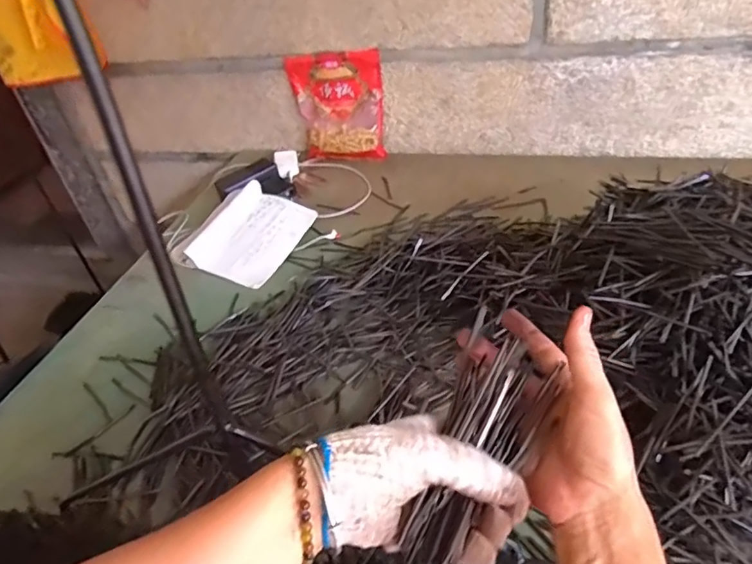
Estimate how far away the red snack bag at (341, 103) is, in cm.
113.9
